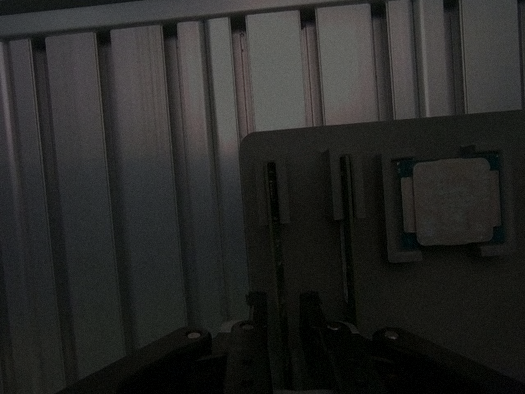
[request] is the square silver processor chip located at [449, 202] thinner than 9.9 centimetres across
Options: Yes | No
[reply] Yes
